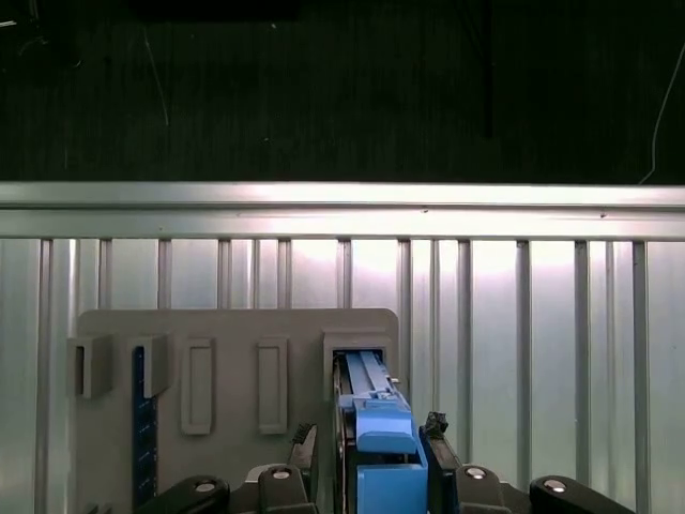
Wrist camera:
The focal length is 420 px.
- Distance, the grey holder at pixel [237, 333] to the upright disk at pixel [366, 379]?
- The straight-line distance between the grey holder at pixel [237, 333] and the upright disk at pixel [366, 379] is 11.4 cm.
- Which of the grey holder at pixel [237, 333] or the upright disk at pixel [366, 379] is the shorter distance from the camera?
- When the grey holder at pixel [237, 333] and the upright disk at pixel [366, 379] are compared by distance to the camera, the closer is the upright disk.
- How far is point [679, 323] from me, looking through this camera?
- In this image, the depth of point [679, 323] is roughly 28.1 cm.
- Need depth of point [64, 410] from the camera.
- Relative to the camera, point [64, 410] sits at a depth of 27.4 cm.
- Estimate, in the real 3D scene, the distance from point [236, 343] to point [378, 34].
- The estimated distance from point [378, 34] to point [236, 343] is 107.8 cm.
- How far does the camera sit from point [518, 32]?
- Relative to the camera, point [518, 32] sits at a depth of 111.6 cm.
